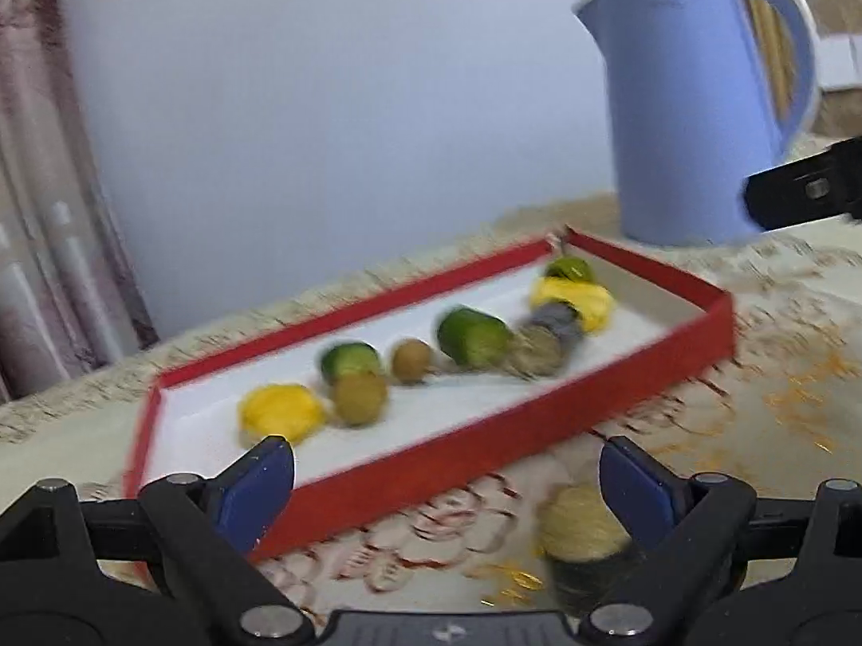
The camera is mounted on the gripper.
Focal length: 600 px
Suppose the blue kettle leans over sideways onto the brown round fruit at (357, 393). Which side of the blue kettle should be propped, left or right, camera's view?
left
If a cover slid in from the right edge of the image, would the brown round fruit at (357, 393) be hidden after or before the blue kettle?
after
